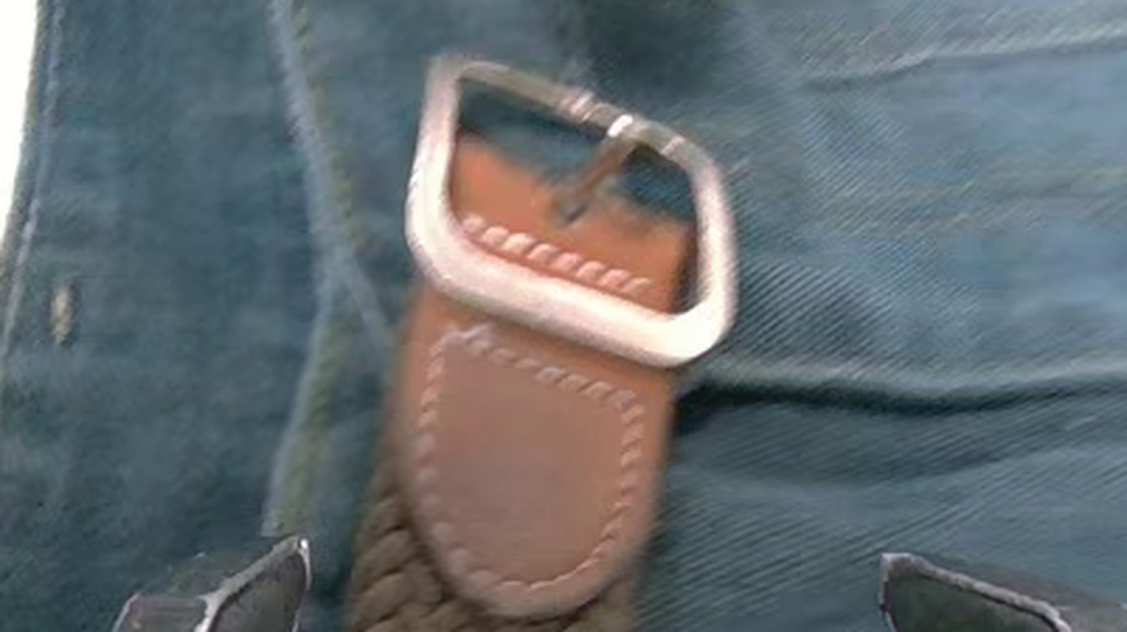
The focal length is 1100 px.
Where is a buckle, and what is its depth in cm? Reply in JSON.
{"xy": [484, 282], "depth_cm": 12.1}
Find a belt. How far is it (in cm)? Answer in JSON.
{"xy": [566, 301], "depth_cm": 12.2}
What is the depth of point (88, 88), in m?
0.15
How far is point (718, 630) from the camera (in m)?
0.12
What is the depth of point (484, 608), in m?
0.11
